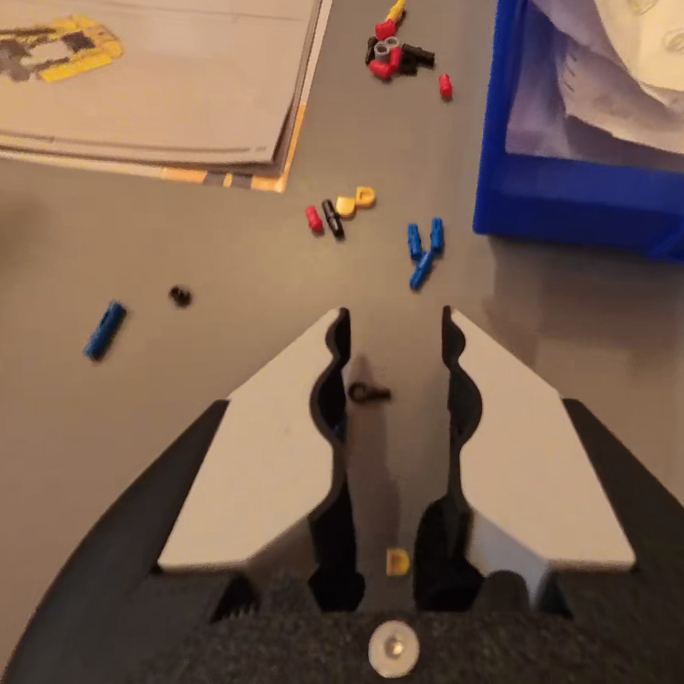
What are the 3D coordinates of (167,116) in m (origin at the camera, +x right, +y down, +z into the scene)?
(-0.077, -0.103, 0.214)

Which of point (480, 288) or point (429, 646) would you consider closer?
point (429, 646)

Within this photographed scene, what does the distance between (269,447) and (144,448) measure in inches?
4.16

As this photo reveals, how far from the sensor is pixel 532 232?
5.58 inches

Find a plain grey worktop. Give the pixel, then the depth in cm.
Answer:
[607,398], 14.7 cm

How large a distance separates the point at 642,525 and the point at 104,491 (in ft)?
0.565

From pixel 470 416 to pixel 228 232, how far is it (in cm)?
13.8

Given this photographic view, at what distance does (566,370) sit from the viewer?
0.500ft

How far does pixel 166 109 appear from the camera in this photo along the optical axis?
216mm

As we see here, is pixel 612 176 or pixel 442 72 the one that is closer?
pixel 612 176

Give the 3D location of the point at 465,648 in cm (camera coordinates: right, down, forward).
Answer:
(1.5, 3.6, 4.6)

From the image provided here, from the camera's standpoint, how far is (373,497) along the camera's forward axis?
15.1 cm

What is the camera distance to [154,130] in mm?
213

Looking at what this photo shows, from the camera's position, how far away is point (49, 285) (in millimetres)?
197

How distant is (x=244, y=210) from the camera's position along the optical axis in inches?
7.68

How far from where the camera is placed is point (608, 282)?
0.524 feet

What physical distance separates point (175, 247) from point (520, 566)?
0.593 ft

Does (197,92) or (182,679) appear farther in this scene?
(197,92)

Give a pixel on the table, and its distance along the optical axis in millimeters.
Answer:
[662, 398], 143 millimeters
